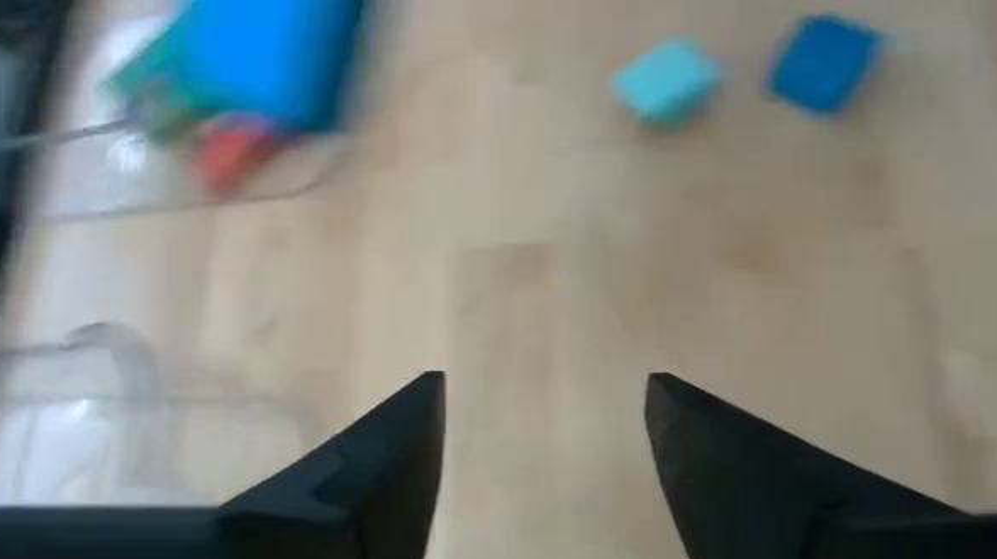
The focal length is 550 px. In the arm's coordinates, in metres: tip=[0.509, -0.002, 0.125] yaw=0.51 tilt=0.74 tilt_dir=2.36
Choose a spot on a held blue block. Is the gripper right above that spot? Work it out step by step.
Held blue block: at (272, 60)
Going straight down, the gripper lands at: (594, 462)
Offset right in the picture: about -0.156 m
Offset up in the picture: about 0.211 m
Picture right, in the arm's axes = (cos(yaw), sin(yaw)) = (cos(0.51), sin(0.51)) = (0.873, 0.488)
Picture up, in the arm's axes = (-sin(yaw), cos(yaw)) = (-0.488, 0.873)
Move = offset right * picture right + offset up * picture up = -0.156 * (0.873, 0.488) + 0.211 * (-0.488, 0.873) = (-0.239, 0.108) m
New position = tip + move = (0.509, -0.002) + (-0.239, 0.108) = (0.270, 0.106) m
Length of the move = sqrt((-0.239)^2 + 0.108^2) = 0.262 m
Lined up (within 0.02 m)? 0.262 >= 0.02, so no
